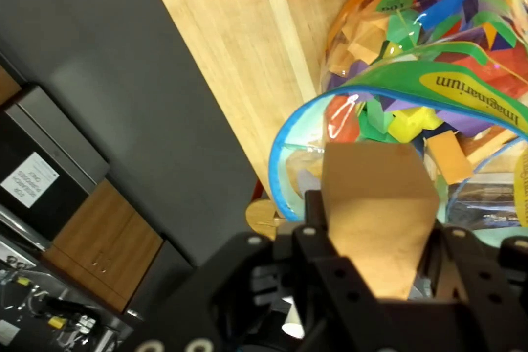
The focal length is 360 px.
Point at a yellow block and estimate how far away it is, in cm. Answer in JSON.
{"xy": [376, 210], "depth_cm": 11.6}
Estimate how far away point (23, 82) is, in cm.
237.4
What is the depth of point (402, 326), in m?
0.086
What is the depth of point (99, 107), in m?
2.389
